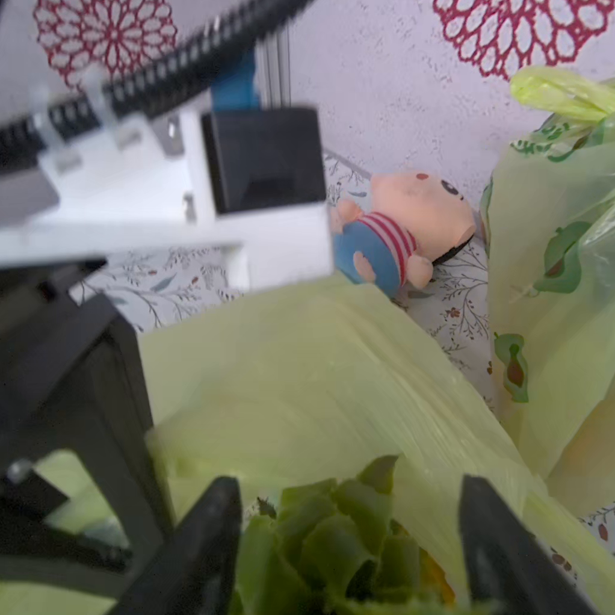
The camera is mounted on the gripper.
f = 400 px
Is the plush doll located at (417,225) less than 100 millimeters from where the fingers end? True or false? False.
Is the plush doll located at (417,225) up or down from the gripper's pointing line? Down.
